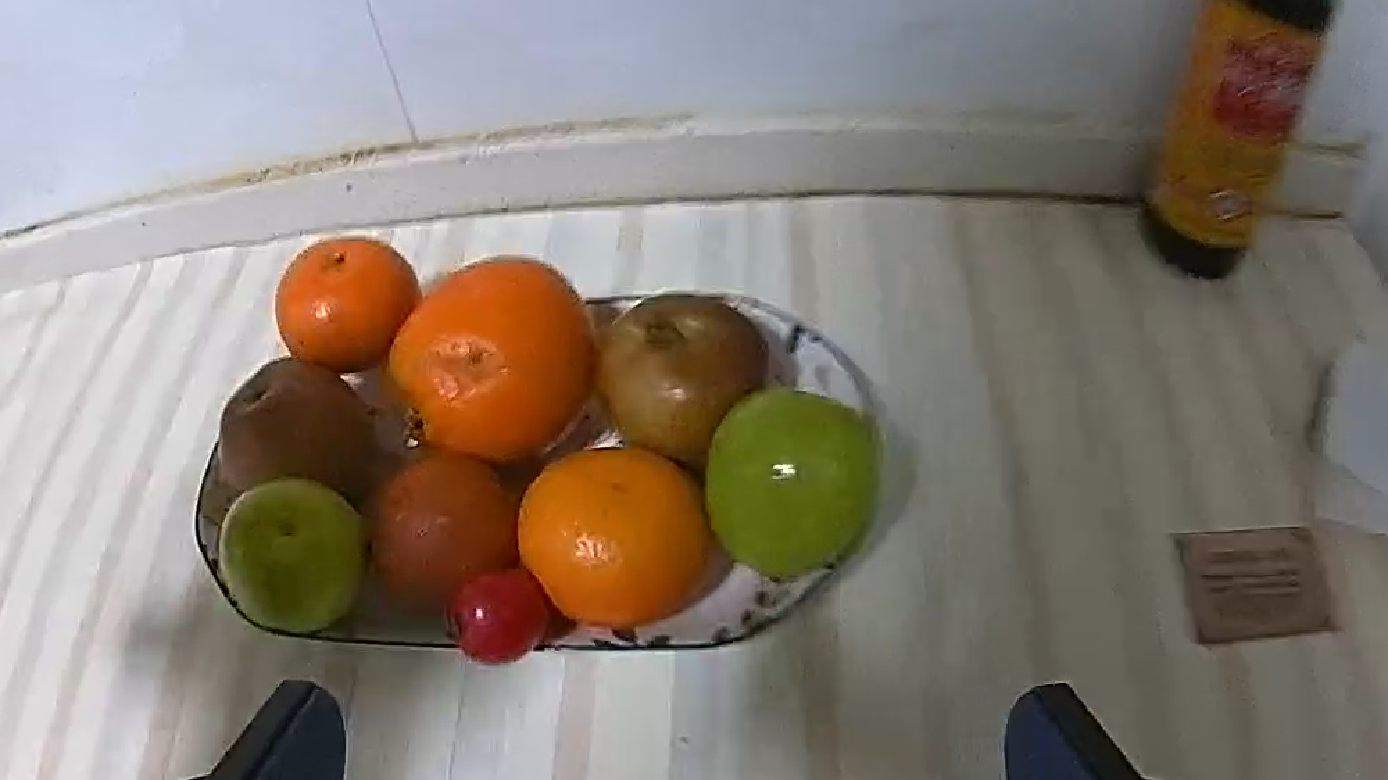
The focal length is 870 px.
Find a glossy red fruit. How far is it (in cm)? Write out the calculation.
Pixel: (496, 621)
Edge pixels: (456, 639), (543, 595)
Apparent size = sqrt((543 - 456)**2 + (639 - 595)**2) = 97 px
Actual size ~ 3.1 cm
Distance from the camera = focal length * actual size / apparent size = 870 * 3.1 / 97 = 27.8 cm
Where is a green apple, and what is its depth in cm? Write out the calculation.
Pixel: (789, 457)
Edge pixels: (791, 389), (791, 576)
Apparent size = 576 - 389 = 187 px
Actual size ~ 5.9 cm
Distance from the camera = focal length * actual size / apparent size = 870 * 5.9 / 187 = 27.4 cm
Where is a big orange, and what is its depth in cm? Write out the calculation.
Pixel: (496, 351)
Edge pixels: (415, 413), (584, 306)
Apparent size = sqrt((584 - 415)**2 + (413 - 306)**2) = 200 px
Actual size ~ 7.2 cm
Distance from the camera = focal length * actual size / apparent size = 870 * 7.2 / 200 = 31.3 cm
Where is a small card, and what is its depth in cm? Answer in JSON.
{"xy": [1251, 583], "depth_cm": 28.4}
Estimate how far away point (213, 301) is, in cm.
43.9
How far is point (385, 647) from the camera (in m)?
0.310
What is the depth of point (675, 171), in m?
0.423
